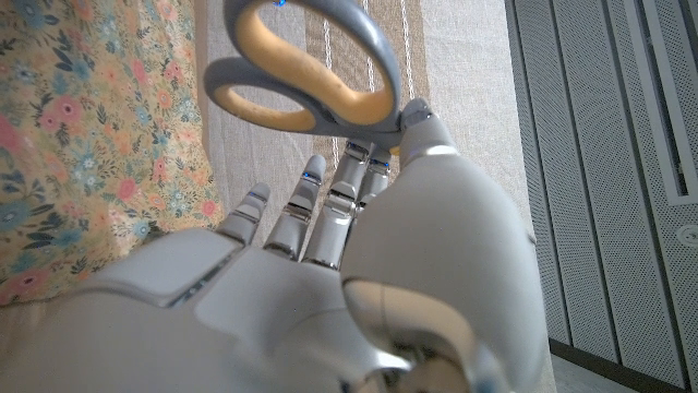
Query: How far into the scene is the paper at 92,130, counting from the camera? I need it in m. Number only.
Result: 0.199
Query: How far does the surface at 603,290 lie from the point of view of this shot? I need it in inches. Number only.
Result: 43.1
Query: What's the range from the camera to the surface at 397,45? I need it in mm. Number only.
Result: 651
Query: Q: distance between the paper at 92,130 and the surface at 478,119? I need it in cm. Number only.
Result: 75.6
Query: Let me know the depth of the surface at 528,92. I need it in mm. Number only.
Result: 1360
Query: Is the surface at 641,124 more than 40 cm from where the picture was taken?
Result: yes
